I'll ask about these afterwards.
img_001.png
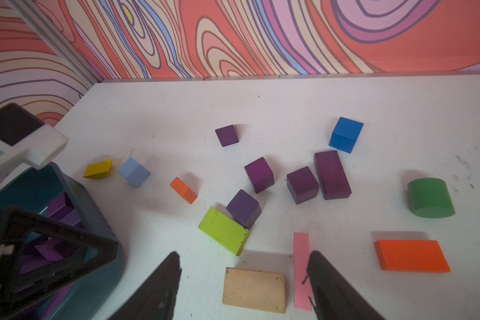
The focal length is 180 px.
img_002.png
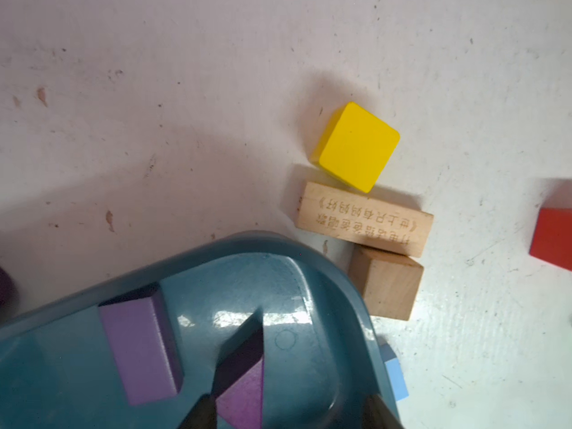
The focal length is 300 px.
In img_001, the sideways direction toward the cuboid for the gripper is right.
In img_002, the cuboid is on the left.
